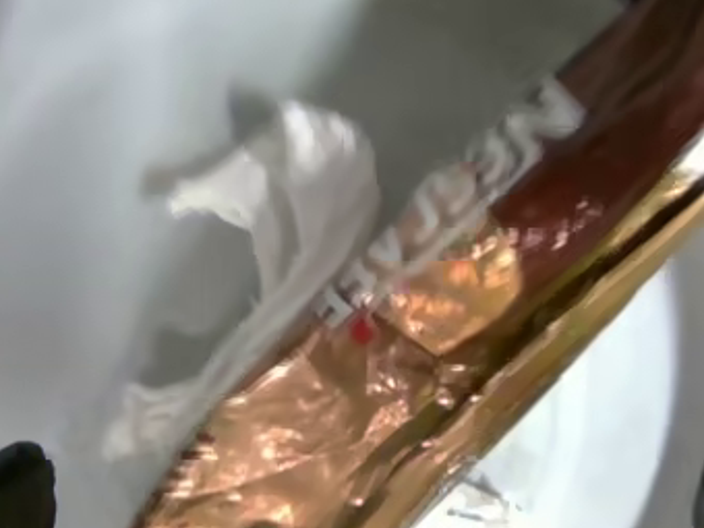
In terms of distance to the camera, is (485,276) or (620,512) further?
(620,512)

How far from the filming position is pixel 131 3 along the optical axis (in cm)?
12.5

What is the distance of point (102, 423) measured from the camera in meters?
0.149

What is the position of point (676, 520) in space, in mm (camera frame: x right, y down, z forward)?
(65, 51, 134)

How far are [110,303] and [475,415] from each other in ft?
0.276

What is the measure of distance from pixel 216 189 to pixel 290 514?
0.065 metres

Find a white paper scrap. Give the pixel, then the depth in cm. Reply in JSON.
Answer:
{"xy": [266, 203], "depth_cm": 13.6}

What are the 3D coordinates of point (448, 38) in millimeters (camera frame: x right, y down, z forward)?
(18, -43, 126)

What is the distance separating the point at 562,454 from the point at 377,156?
0.071 m

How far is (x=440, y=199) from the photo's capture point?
0.099 meters

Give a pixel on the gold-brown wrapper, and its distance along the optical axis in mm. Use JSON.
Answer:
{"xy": [481, 278], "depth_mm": 96}

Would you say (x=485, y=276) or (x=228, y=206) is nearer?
(x=485, y=276)

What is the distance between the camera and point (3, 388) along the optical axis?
15.0 cm

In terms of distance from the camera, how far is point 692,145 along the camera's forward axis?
0.088 metres

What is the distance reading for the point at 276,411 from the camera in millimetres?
107

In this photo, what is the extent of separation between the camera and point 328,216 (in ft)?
0.440

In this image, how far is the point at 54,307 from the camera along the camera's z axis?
0.479ft

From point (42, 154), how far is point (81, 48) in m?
0.024

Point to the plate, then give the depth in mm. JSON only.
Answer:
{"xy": [25, 174], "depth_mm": 139}
